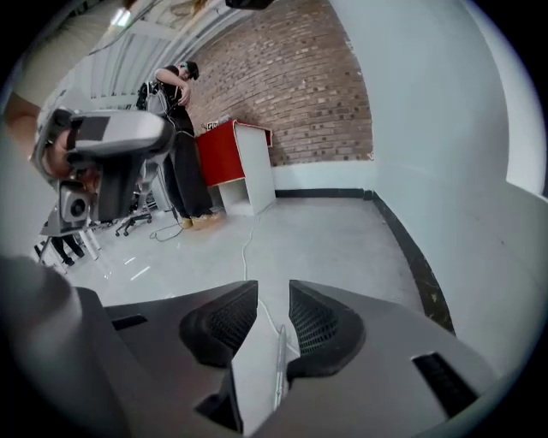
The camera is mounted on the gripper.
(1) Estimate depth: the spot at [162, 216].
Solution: ~1494 mm
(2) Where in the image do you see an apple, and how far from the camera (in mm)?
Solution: No apple in view, so I can't say.
